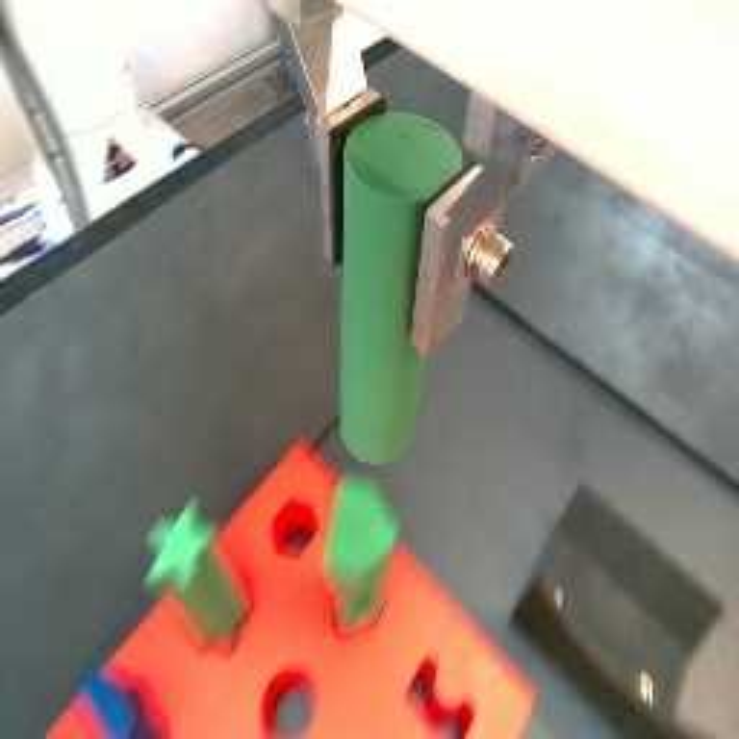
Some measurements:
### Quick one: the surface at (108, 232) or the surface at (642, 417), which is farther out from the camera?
the surface at (642, 417)

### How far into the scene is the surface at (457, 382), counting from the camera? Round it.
approx. 19 in

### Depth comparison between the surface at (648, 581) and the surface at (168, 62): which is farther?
the surface at (168, 62)

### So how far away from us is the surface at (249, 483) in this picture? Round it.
approx. 16 in

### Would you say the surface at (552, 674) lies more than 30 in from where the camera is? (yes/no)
no

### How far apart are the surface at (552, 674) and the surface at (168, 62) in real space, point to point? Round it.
approx. 36 in

